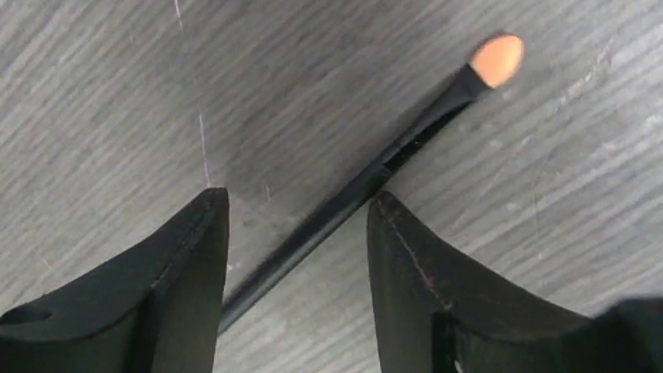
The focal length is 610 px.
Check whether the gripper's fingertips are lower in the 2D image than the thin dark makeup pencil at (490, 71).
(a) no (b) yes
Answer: b
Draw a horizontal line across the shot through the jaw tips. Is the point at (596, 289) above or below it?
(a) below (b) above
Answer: a
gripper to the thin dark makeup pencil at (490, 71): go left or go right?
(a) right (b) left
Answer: a
